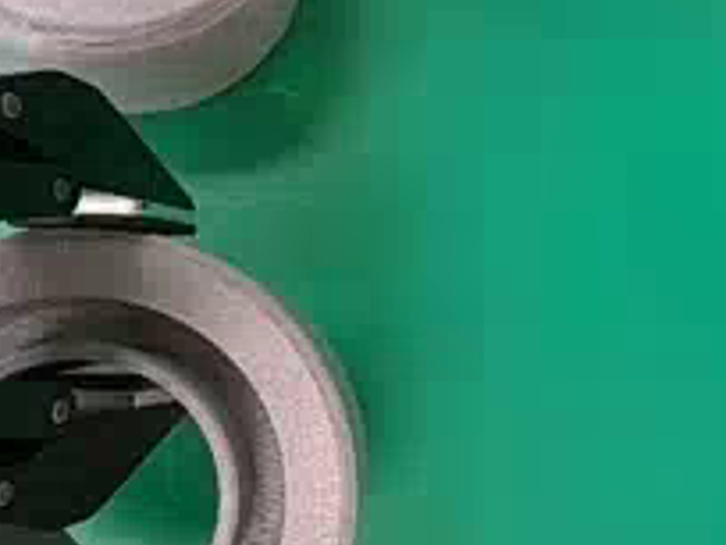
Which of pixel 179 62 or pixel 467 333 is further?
pixel 467 333

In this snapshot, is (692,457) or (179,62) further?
(692,457)

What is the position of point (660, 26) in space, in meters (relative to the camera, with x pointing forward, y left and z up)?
(0.261, -0.105, 0.087)

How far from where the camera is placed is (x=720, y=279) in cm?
25.5

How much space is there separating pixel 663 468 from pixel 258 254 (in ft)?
0.499

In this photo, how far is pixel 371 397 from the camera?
245mm

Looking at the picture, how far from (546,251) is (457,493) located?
0.278 ft

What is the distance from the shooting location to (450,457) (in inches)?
9.64

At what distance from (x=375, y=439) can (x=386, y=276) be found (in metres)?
0.052

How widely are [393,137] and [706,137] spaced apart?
111mm

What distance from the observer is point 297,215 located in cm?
24.7

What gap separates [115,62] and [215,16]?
0.026 metres

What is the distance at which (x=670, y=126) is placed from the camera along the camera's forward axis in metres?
0.258

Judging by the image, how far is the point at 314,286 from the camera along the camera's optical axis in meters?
0.246

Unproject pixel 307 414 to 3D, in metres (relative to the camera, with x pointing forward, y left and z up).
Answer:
(0.148, 0.010, -0.027)

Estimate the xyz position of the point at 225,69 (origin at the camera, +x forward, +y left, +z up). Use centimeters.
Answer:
(22.6, 3.7, 5.6)

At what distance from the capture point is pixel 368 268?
9.74 inches

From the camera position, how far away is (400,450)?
9.61 inches

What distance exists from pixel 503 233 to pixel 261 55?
92 mm

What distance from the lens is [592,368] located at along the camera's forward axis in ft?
0.820
